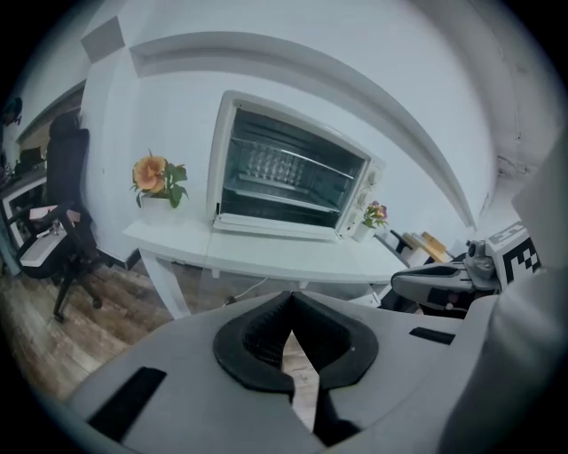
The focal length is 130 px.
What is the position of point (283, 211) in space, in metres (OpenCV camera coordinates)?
(-0.009, -0.039, 0.344)

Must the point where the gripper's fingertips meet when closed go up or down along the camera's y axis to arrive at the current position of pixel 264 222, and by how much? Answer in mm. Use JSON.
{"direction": "up", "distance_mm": 64}

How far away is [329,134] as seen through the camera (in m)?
0.235

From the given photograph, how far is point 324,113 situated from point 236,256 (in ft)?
2.644

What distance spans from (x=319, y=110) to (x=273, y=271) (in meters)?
0.799

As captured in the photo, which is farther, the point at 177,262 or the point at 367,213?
the point at 367,213

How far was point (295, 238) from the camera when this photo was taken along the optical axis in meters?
0.342

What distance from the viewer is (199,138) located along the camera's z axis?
21.50 inches

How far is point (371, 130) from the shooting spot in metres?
0.641

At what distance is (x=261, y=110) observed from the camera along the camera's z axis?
0.187 meters

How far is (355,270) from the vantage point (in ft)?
0.955

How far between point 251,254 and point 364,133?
0.909m

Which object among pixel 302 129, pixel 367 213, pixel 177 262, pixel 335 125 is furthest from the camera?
pixel 335 125

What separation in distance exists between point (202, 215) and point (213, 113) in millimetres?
602

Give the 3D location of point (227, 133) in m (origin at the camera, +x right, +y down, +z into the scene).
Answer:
(-0.102, -0.161, 0.193)

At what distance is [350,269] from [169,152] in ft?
3.183

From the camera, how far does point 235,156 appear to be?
40.9 cm

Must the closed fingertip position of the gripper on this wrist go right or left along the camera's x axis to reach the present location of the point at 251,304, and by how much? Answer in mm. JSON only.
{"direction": "left", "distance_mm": 34}

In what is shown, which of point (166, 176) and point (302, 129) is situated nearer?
point (166, 176)

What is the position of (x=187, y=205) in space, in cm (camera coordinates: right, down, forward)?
(-27.9, -6.0, 32.4)

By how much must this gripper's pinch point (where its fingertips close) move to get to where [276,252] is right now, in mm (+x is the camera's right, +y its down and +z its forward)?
(-30, -1, 160)

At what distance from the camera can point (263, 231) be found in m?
0.295

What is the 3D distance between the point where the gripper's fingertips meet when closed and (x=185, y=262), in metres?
0.209

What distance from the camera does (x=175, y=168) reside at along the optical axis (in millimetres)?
188

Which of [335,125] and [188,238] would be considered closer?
[188,238]

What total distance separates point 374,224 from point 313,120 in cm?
36.2

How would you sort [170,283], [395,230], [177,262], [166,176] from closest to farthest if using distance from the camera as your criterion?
[166,176] → [177,262] → [170,283] → [395,230]
